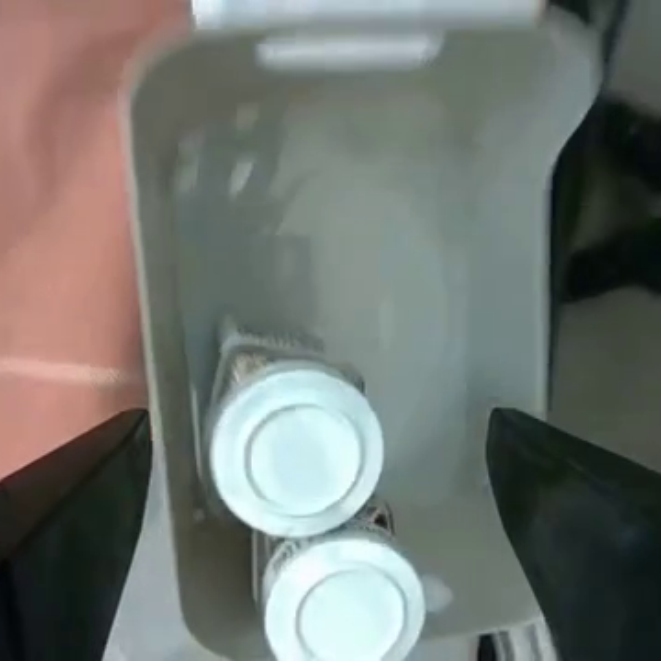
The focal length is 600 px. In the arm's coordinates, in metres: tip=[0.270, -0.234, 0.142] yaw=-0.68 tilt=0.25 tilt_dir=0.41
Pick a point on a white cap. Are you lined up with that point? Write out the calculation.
White cap: pixel (296, 441)
Spot straight below the gripper: (286, 382)
Offset right in the image ≈ 0.003 m
Offset up in the image ≈ -0.016 m
Image right, in the arm's axes = (cos(yaw), sin(yaw)) = (cos(-0.68), sin(-0.68)) = (0.778, -0.629)
Image up, in the arm's axes = (-sin(yaw), cos(yaw)) = (0.629, 0.778)
Move = offset right × image right + offset up × image up = 0.003 × (0.778, -0.629) + (-0.016) × (0.629, 0.778) = (-0.008, -0.014) m
New position = tip + move = (0.270, -0.234) + (-0.008, -0.014) = (0.262, -0.248) m
Length of the move = √((-0.008)² + (-0.014)²) = 0.016 m
Lined up (within 0.02 m)? 0.016 < 0.02, so yes
